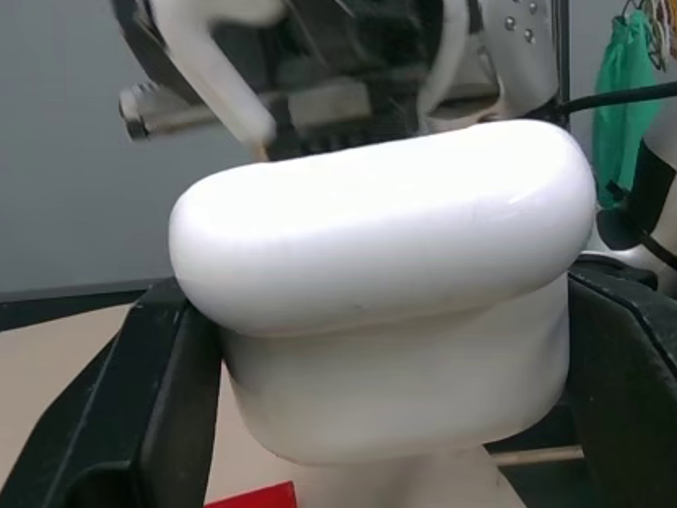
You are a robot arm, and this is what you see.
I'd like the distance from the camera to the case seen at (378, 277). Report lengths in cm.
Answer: Its depth is about 7.2 centimeters.
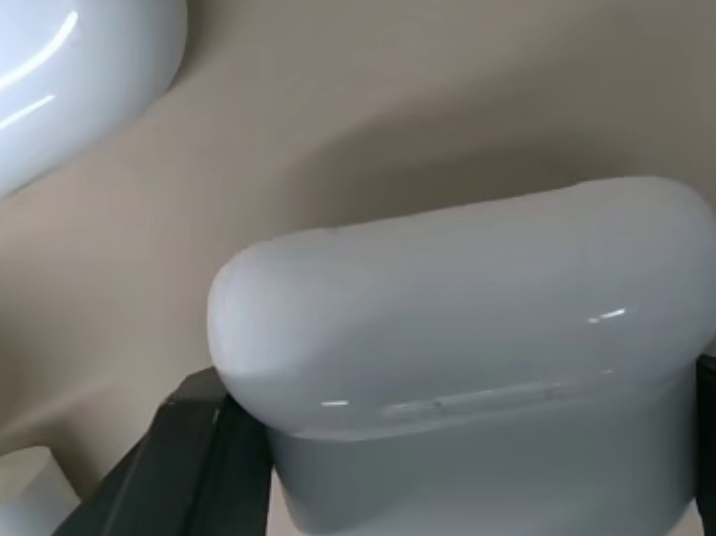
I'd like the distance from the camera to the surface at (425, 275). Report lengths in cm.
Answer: Its depth is about 7.7 centimeters.
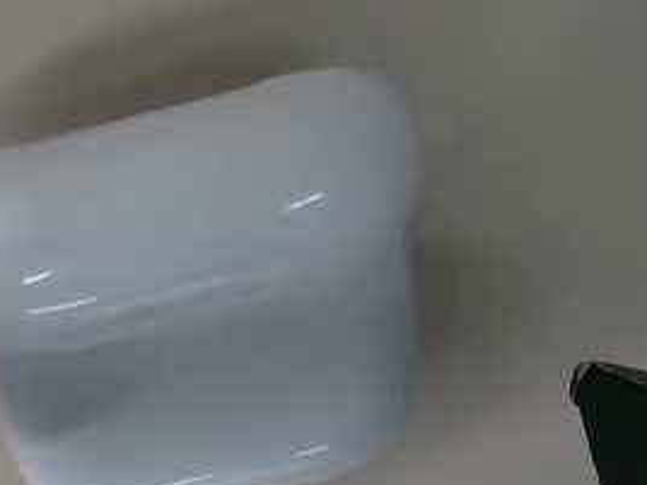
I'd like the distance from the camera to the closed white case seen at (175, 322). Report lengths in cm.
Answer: Its depth is about 9.9 centimeters.
